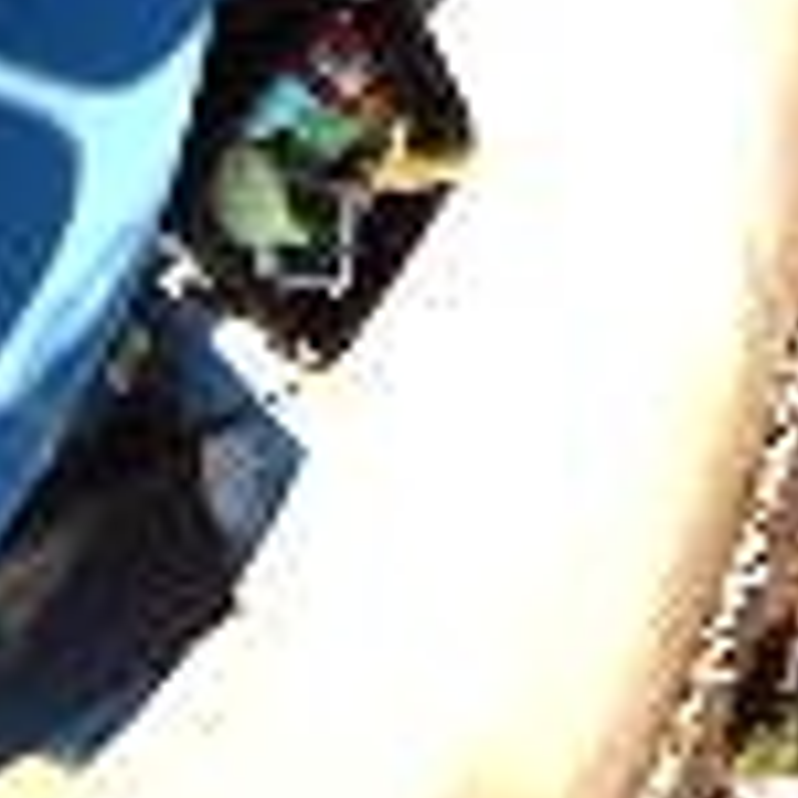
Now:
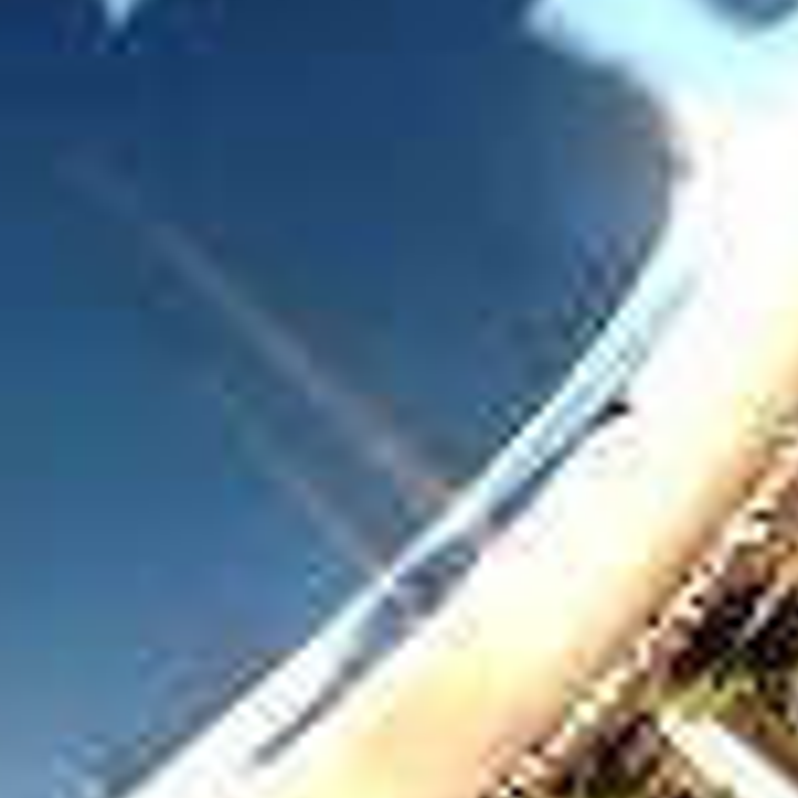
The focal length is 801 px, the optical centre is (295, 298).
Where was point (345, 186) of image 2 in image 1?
out of view
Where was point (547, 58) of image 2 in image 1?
out of view
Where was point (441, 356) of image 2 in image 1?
out of view
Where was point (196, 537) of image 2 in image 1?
out of view
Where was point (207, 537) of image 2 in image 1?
out of view
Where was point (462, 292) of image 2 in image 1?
out of view
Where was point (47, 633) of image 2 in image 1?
out of view
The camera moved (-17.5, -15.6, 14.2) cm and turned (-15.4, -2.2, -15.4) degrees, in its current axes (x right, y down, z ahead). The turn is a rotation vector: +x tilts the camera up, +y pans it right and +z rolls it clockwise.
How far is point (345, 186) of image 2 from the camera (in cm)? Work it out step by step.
In image 1: out of view, so can't triangulate
Estimated depth ≈ 14.5 cm
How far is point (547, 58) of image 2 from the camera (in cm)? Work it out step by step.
In image 1: out of view, so can't triangulate
Estimated depth ≈ 16.1 cm
